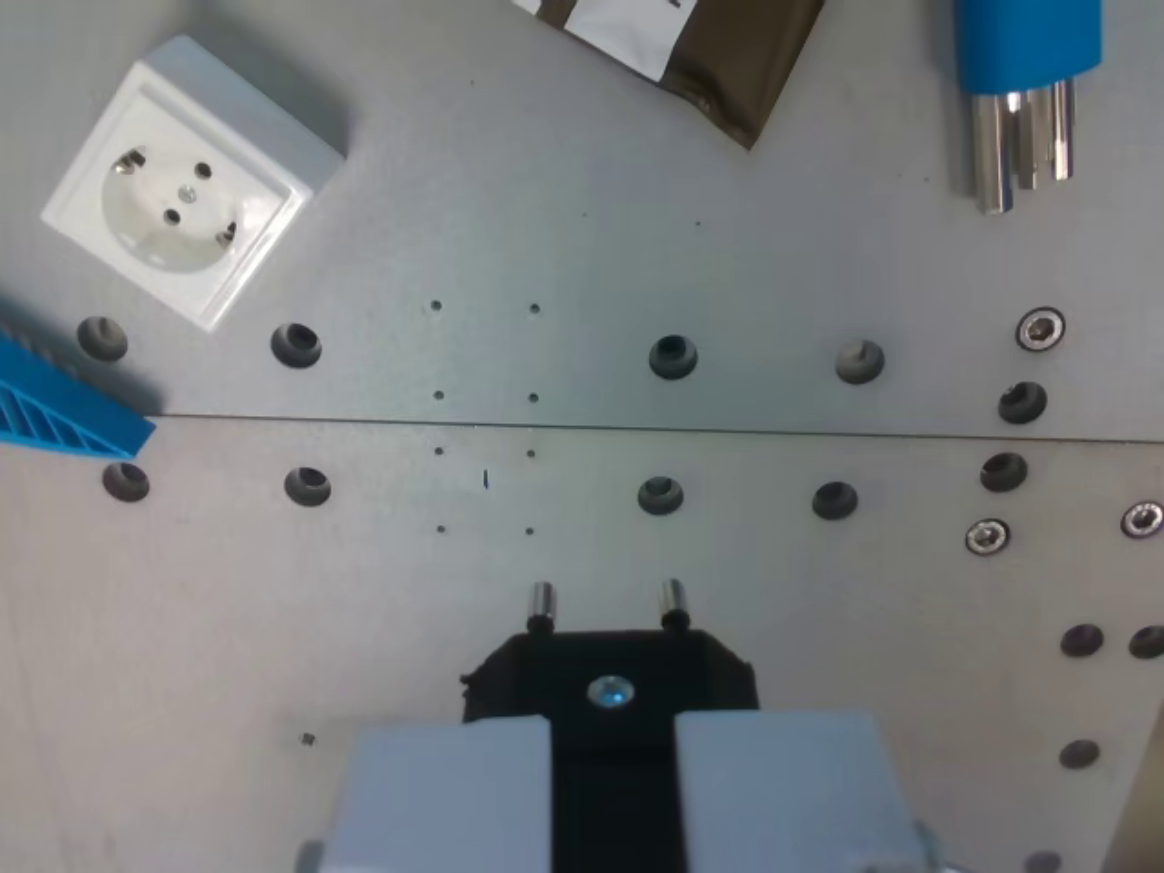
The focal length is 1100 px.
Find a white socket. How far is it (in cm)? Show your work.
Location: (191, 177)
Edge pixels: (117, 270), (255, 92)
Size in pixels = √((255 - 117)² + (270 - 92)²) = 225 px
Physical size ≈ 7.2 cm
Depth = focal length × physical size / size in pixels = 1100 × 7.2 / 225 = 35.2 cm
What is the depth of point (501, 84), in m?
0.365
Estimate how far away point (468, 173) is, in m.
0.378
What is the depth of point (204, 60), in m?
0.350
